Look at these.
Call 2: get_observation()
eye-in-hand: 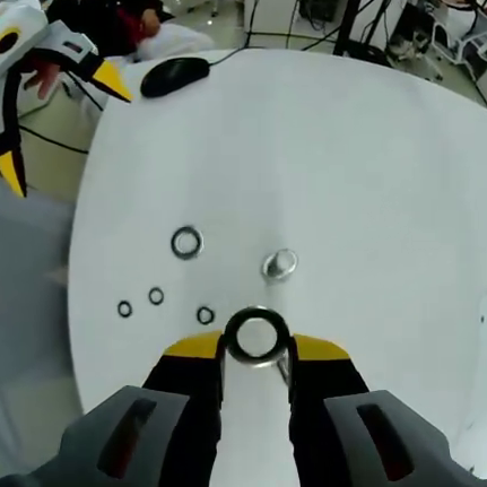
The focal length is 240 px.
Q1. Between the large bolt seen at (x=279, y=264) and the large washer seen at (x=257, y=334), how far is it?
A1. 0.074 meters

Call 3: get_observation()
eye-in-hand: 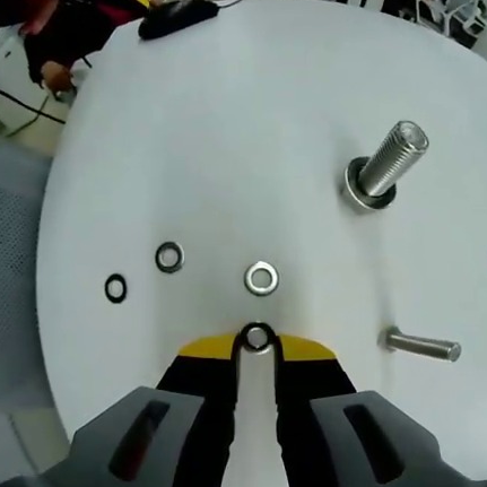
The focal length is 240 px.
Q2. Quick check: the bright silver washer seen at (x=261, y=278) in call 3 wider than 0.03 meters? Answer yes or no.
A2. no

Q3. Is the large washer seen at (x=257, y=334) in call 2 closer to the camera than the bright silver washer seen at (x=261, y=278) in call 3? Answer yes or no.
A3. no

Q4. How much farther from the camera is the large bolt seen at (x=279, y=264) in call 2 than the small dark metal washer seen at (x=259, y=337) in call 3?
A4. 0.093 meters

